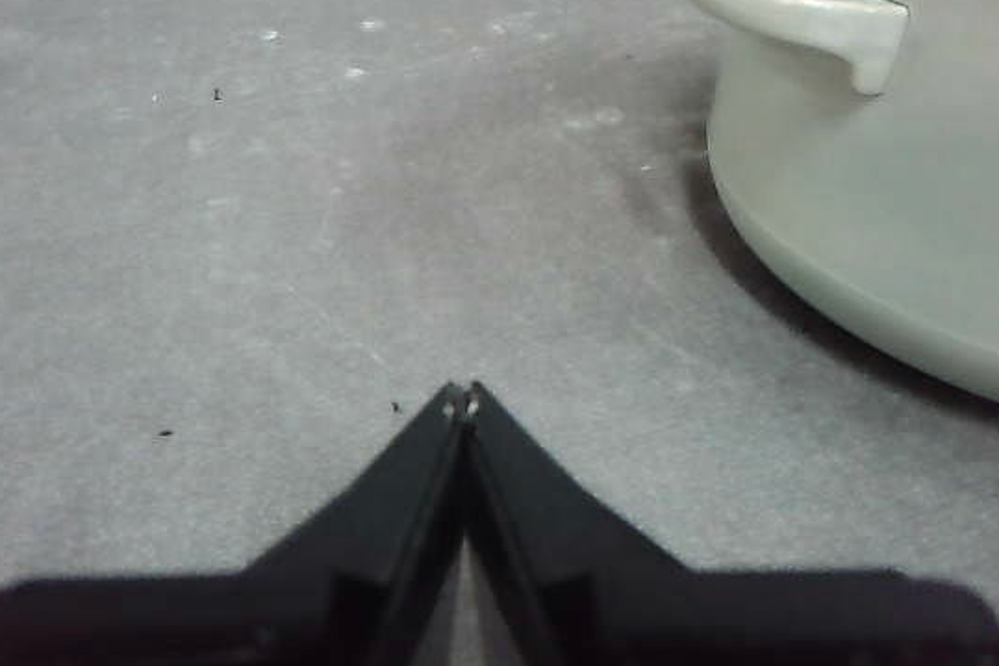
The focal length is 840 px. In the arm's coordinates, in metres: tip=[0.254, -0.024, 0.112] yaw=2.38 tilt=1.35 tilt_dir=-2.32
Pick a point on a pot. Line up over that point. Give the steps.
Pot: at (894, 203)
Where the gripper would land: below the image
Error right in the image ≈ 0.119 m
Error up in the image ≈ 0.107 m
Image right, in the arm's axes = (cos(yaw), sin(yaw)) = (cos(2.38), sin(2.38)) = (-0.724, 0.690)
Image up, in the arm's axes = (-sin(yaw), cos(yaw)) = (-0.690, -0.724)
Move = error right × image right + error up × image up = 0.119 × (-0.724, 0.690) + 0.107 × (-0.690, -0.724) = (-0.160, 0.005) m
Target = tip + move = (0.254, -0.024) + (-0.160, 0.005) = (0.094, -0.019) m
Distance to move = √((-0.160)² + 0.005²) = 0.160 m
Lined up before the move (within 0.02 m)? 0.160 ≥ 0.02, so no
